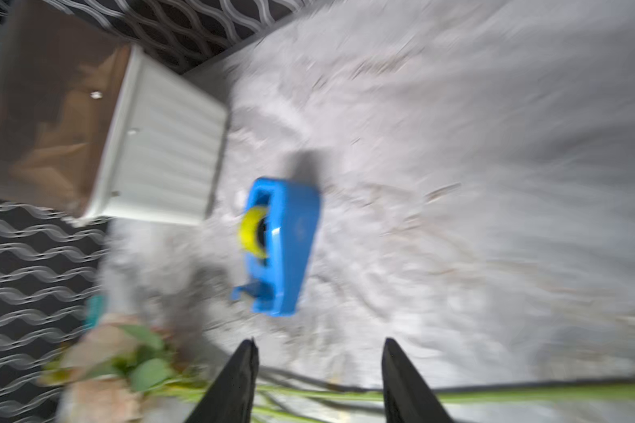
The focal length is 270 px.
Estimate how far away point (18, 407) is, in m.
0.562
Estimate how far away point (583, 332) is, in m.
0.141
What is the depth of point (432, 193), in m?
0.202
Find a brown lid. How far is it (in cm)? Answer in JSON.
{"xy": [30, 155], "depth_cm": 24.1}
